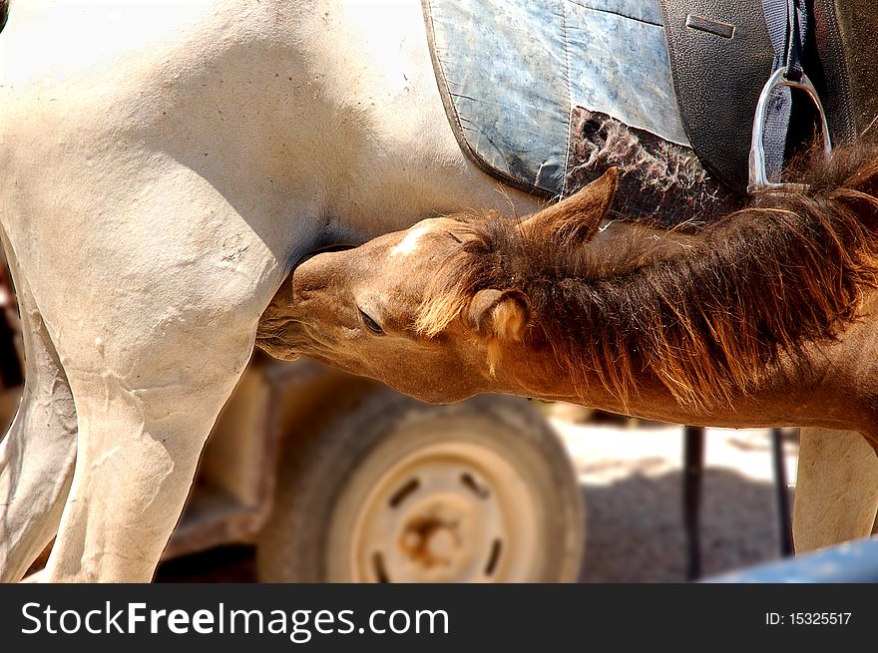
Let me know the depth of the point at x=635, y=222. (Unit: centimetres)
163 cm or so.
Tell me how far into the scene the rubber tire at x=400, y=425 sits, measured from the camera. (Unit: centimetres)
245 cm.
Say the depth of the point at x=363, y=445. (Unit: centimetres)
Depth: 244 cm.
Estimate the camera's range to the cart wheel at x=427, y=498. (Unit: centimetres)
It's 253 cm away.
Which is closest to the camera between the stirrup at x=760, y=131 and the point at x=535, y=450?
The stirrup at x=760, y=131 is nearer.
What's the length of the vector from the rubber tire at x=400, y=425 to the cart wheel at x=427, y=498 in centimetres?
It's about 17 cm.
Let me know the depth of the point at x=122, y=90. (Unit: centimetres)
I'd say 150 cm.
